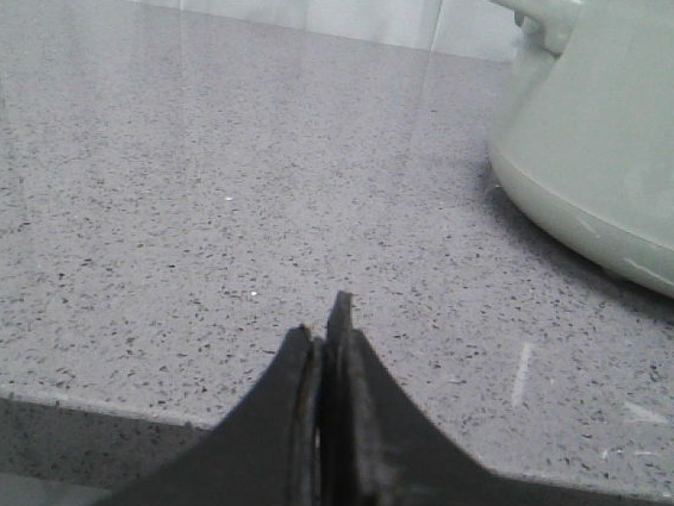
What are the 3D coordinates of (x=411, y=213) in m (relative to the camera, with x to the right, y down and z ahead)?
(0.042, -0.022, 0.331)

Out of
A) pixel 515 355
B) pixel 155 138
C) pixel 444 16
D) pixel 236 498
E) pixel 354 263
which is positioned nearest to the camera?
pixel 236 498

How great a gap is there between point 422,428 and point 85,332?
164mm

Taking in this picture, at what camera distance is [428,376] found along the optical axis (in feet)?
0.707

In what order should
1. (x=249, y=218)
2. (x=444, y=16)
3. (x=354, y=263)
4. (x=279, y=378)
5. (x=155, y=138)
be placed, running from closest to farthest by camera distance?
(x=279, y=378) < (x=354, y=263) < (x=249, y=218) < (x=155, y=138) < (x=444, y=16)

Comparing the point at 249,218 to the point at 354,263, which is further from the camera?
the point at 249,218

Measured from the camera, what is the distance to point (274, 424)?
80 mm

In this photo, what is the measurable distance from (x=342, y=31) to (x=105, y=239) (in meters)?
0.569

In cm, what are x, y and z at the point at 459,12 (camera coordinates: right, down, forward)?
(15.1, -29.8, 72.0)

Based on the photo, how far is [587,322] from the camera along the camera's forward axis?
0.858ft

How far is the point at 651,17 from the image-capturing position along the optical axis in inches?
9.27

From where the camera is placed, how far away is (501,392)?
8.44 inches

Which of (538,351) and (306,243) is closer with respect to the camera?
(538,351)

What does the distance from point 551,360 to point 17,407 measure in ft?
0.627

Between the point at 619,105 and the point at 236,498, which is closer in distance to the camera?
the point at 236,498

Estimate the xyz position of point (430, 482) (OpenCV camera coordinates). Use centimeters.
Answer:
(1.0, 2.5, 6.5)

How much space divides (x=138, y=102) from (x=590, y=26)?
305 millimetres

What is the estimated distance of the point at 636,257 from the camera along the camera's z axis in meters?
0.262

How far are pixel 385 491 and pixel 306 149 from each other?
344 mm

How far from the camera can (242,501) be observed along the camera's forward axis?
0.059 meters

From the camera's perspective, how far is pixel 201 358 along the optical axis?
207 millimetres

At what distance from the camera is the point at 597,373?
0.232 metres

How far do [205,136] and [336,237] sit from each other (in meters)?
0.146
